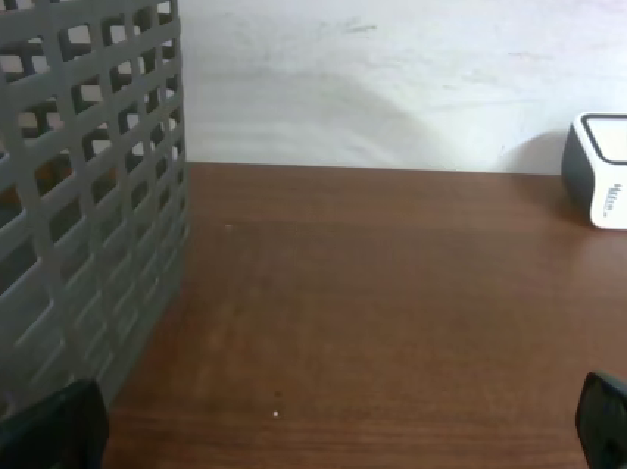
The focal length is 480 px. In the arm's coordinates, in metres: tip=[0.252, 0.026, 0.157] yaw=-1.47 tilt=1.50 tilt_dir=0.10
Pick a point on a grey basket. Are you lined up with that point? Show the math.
Grey basket: at (31, 183)
Going straight down, the gripper lands: below the image
Error right in the image ≈ -0.121 m
Error up in the image ≈ 0.103 m
Image right, in the arm's axes = (cos(yaw), sin(yaw)) = (cos(-1.47), sin(-1.47)) = (0.101, -0.995)
Image up, in the arm's axes = (-sin(yaw), cos(yaw)) = (0.995, 0.101)
Move = error right · image right + error up · image up = -0.121 · (0.101, -0.995) + 0.103 · (0.995, 0.101) = (0.090, 0.131) m
Target = tip + move = (0.252, 0.026) + (0.090, 0.131) = (0.342, 0.157) m
Length of the move = √(0.090² + 0.131²) = 0.159 m
Lined up (within 0.02 m)? 0.159 ≥ 0.02, so no
